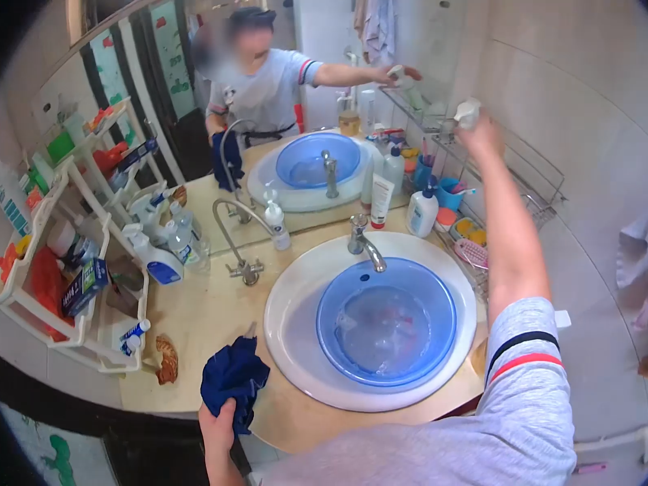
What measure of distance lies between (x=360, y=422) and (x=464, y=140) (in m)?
0.591

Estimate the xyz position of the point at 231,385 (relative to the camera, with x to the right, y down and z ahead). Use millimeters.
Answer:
(-161, 240, 353)

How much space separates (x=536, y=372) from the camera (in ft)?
0.466

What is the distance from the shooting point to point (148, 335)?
21.44 inches

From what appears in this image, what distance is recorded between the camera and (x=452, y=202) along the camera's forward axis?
2.179 feet

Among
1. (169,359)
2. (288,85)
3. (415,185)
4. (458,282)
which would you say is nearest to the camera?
(169,359)

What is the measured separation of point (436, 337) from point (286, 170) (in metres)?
0.799

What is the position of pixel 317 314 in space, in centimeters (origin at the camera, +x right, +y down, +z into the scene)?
(-1.6, 17.2, 58.5)

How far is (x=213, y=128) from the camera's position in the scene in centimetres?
96.7

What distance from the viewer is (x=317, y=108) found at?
1.465 metres

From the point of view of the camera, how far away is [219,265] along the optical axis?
0.693 m

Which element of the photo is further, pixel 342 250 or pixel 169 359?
pixel 342 250

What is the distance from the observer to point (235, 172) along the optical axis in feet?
2.989

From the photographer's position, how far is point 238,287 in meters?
0.653

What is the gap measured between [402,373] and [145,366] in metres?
0.687

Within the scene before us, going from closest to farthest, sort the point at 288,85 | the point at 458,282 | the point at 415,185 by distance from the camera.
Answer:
the point at 458,282 < the point at 415,185 < the point at 288,85

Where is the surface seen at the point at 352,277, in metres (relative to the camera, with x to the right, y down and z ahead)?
(0.076, 0.092, 0.666)

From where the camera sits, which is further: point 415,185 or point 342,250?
point 415,185

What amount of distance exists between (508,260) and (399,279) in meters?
0.430

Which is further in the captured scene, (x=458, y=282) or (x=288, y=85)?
(x=288, y=85)

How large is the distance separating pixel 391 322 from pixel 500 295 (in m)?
0.409

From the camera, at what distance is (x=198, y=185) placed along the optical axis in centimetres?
88.0

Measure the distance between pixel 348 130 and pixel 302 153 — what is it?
25.0cm
